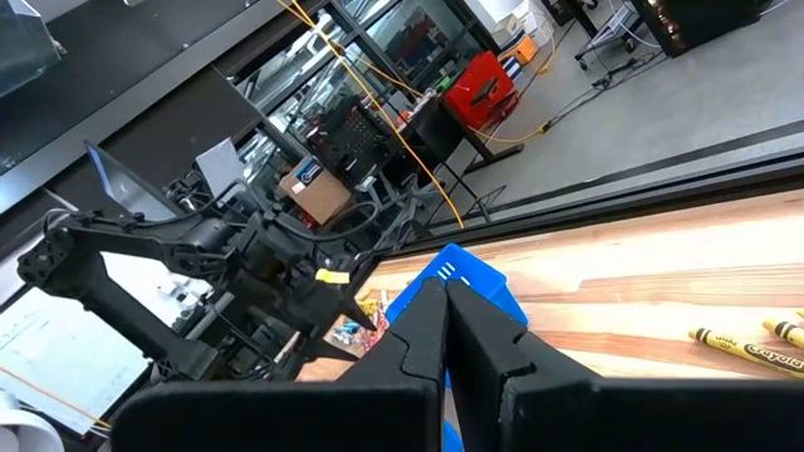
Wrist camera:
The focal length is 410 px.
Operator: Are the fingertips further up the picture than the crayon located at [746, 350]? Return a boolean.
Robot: true
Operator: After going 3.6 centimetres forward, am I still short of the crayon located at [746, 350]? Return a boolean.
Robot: true
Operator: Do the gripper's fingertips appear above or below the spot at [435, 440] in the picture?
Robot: above
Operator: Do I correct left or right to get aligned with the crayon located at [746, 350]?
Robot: right
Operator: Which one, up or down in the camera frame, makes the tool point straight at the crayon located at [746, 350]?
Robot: down
